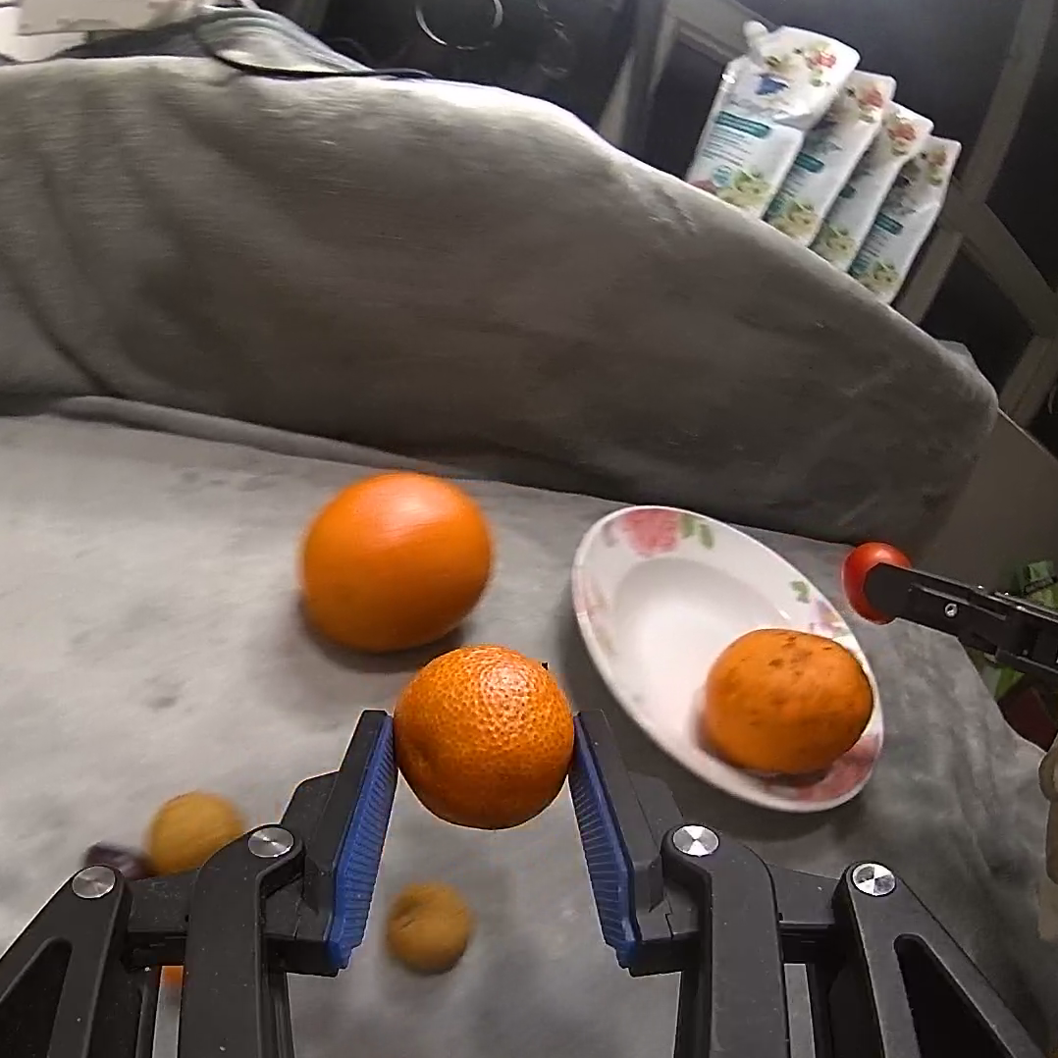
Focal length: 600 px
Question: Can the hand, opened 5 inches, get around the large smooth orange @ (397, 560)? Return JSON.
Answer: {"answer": true}

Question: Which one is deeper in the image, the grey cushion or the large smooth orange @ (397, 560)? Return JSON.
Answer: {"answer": "grey cushion"}

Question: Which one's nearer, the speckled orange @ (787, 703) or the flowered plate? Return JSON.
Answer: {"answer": "speckled orange"}

